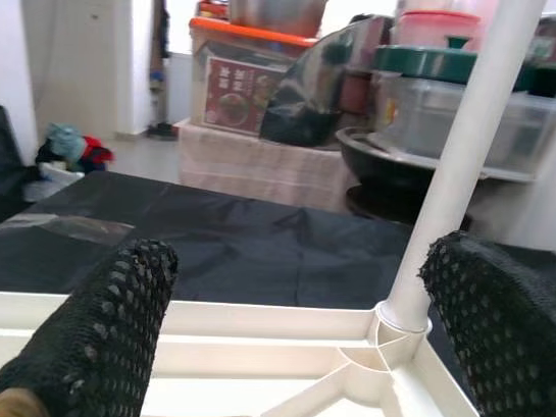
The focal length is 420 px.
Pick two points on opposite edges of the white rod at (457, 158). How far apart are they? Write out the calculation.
Physical size ≈ 3.0 cm
Edges: (442, 153), (480, 167)
Size in pixels = √((480 − 442)² + (167 − 153)²) = 40 px
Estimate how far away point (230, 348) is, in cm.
34.1
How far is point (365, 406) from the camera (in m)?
0.33
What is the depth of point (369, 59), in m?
1.13
